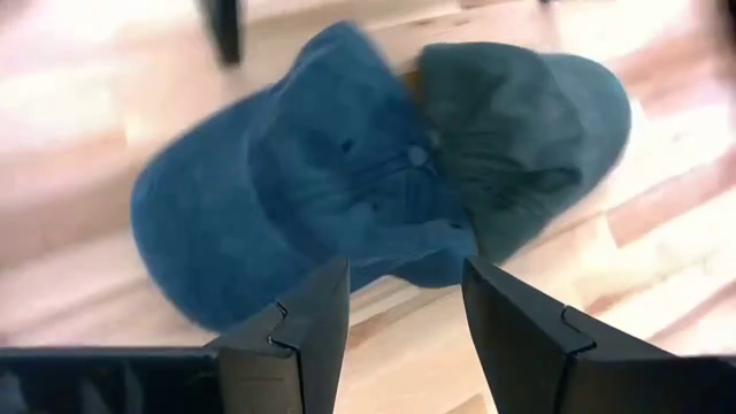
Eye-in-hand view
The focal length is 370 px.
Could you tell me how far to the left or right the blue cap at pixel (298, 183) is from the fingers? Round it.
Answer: Probably 0.06 meters left.
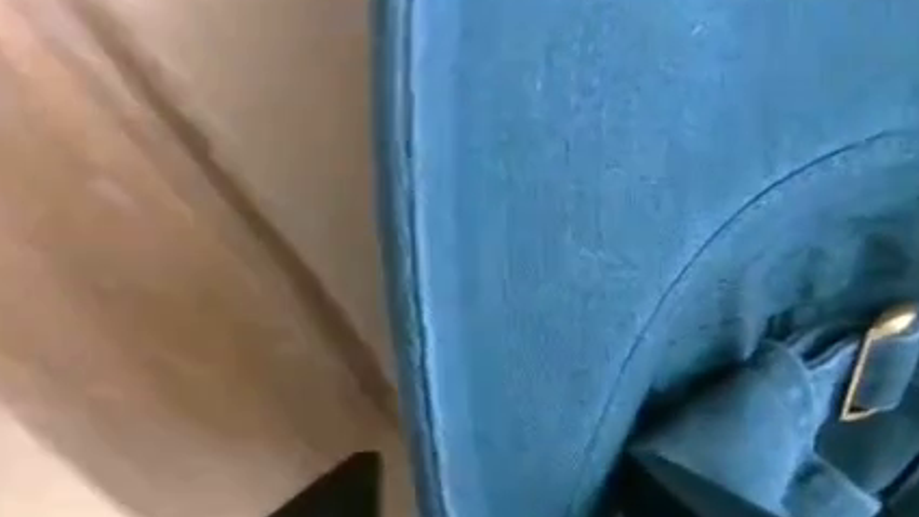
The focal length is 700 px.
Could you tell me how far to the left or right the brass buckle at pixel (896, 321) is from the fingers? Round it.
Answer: Probably 0.07 meters right.
